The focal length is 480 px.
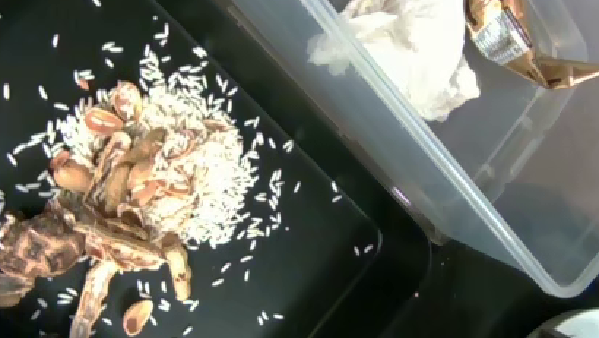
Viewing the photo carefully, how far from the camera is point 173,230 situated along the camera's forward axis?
0.255 metres

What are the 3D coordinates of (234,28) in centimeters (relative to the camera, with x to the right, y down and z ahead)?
(-3.3, -7.2, 24.7)

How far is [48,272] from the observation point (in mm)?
215

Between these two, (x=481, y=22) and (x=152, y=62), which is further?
(x=481, y=22)

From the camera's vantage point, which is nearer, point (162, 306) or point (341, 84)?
point (341, 84)

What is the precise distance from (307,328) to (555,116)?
234mm

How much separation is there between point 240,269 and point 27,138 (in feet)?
0.427

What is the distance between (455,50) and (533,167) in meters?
0.120

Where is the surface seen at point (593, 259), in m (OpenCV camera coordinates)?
(0.151, 0.047, 0.239)

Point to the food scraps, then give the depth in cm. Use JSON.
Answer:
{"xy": [127, 189], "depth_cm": 23.4}

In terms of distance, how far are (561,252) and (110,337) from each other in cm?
24.7

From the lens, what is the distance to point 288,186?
0.283 m

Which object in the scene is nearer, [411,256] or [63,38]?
[63,38]

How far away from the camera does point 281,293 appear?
0.288 metres

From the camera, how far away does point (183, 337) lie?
26.7cm

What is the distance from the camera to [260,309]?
0.284 m

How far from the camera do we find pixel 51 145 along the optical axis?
0.761 ft

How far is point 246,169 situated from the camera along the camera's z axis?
27.1cm
